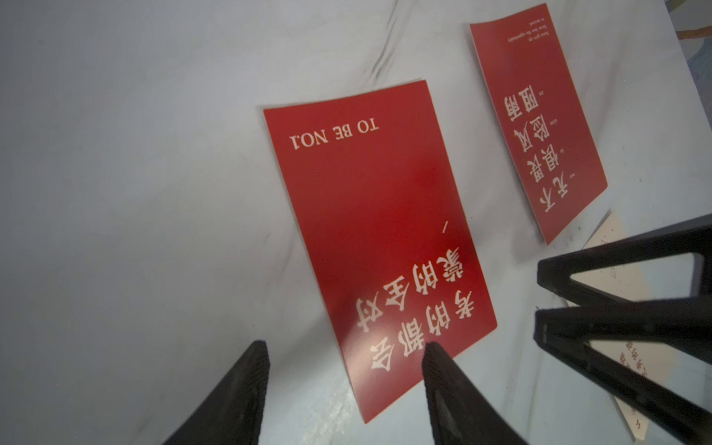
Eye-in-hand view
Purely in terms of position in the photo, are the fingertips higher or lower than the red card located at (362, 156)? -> Lower
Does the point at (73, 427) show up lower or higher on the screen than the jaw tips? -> Lower
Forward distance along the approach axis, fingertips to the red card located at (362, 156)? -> About 2.6in
